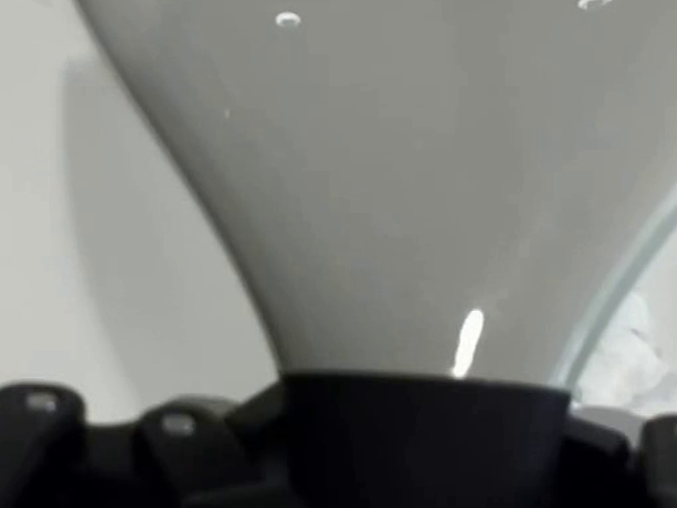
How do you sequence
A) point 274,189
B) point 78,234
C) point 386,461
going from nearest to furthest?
point 386,461
point 274,189
point 78,234

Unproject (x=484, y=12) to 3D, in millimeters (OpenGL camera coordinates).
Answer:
(21, 36, -150)

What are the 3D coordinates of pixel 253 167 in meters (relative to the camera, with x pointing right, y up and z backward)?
(-0.013, 0.013, -0.146)

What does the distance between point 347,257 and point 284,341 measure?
1.6cm

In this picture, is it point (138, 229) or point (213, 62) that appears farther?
point (138, 229)

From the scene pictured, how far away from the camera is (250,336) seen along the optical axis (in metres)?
0.302

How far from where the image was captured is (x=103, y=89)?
291mm

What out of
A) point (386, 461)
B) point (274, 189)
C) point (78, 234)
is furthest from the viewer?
point (78, 234)

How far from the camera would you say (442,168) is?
0.146 metres

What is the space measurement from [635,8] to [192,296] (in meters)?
0.177

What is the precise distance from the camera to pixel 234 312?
0.301 m

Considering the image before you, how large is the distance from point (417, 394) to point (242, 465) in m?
0.028

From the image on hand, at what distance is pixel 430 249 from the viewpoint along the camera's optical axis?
5.62 inches

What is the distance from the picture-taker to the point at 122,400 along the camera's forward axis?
0.299 metres

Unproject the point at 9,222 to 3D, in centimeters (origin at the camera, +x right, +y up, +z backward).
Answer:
(-10.2, 1.0, -29.0)

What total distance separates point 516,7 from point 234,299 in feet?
0.552

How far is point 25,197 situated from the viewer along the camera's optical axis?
0.290m

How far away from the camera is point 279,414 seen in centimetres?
13.6

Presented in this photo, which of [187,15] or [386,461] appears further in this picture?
[187,15]

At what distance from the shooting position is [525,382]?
139 mm

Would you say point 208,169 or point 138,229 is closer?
point 208,169

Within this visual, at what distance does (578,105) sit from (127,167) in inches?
6.87
